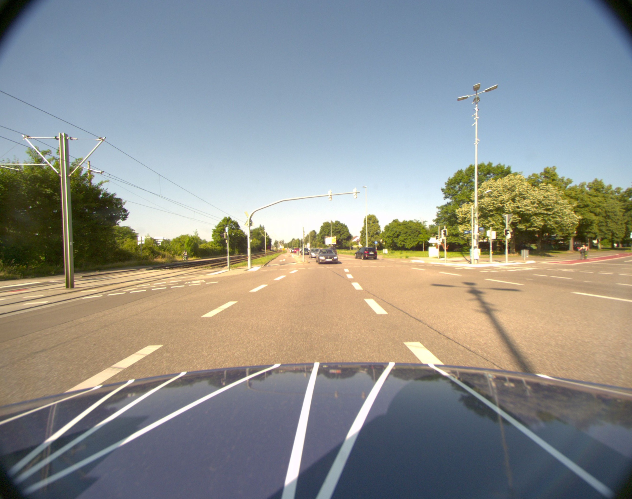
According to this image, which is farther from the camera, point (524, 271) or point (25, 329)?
point (524, 271)

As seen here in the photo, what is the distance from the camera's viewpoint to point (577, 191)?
132 feet

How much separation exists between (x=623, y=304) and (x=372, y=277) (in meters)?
7.94

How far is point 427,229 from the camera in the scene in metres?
69.4

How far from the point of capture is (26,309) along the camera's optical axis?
24.0 ft

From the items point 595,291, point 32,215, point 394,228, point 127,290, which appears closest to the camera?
point 595,291

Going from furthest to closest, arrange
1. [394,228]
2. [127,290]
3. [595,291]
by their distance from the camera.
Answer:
1. [394,228]
2. [127,290]
3. [595,291]

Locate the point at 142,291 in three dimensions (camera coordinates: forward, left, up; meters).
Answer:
(9.96, 7.86, -1.76)

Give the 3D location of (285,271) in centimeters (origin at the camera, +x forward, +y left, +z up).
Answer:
(1608, 232, -138)

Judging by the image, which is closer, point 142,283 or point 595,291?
point 595,291

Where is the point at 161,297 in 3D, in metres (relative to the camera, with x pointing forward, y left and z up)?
(8.36, 5.88, -1.71)

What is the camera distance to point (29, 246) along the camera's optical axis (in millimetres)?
17043

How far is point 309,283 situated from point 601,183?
66696 mm

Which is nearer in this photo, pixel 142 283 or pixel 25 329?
pixel 25 329

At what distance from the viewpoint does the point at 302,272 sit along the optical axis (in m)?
14.9

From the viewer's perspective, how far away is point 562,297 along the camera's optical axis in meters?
6.95

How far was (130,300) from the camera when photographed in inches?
314

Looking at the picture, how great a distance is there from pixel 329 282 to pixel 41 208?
23436mm

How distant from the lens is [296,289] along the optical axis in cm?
882

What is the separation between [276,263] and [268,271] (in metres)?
8.16

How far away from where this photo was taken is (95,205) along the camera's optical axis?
21480mm

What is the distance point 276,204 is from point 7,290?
1534 cm

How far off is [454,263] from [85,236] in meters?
35.8
